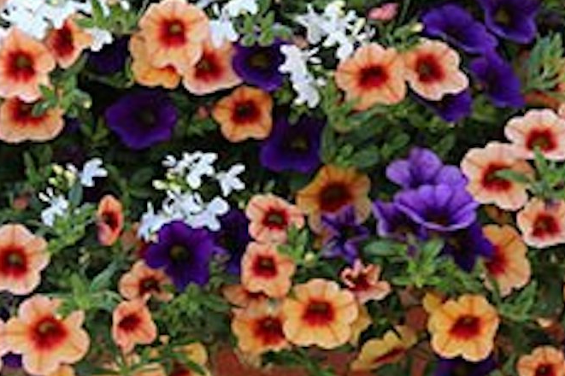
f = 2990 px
Is the yellow flower with red center at 45,336 less than 100 centimetres from the camera? Nope
What is the true 3D distance from the point at 246,8 to the yellow flower with red center at 45,336? 18 centimetres
What's the distance to the point at 179,26 from the camera position? 142 centimetres
Any idea how far the point at 326,59 is from the point at 179,26? 8 centimetres
the depth at the point at 81,183? 144 centimetres
Checking: how far is the point at 246,8 from my camera right now? 143 centimetres
